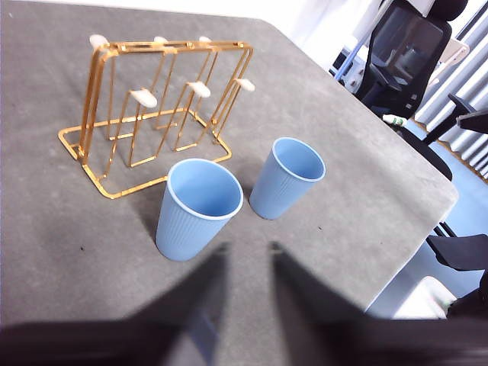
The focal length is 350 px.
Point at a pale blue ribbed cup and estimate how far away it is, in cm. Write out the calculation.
Position in the image: (202, 198)
Endpoints: (189, 259), (211, 162)
Span in the image = sqrt((211 - 189)^2 + (259 - 162)^2) = 99 px
Physical span: about 11.7 cm
Distance from the camera = focal length * physical span / span in the image = 350 * 11.7 / 99 = 41.4 cm
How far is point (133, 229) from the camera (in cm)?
41.6
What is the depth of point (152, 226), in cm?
43.1
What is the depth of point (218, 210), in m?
0.408
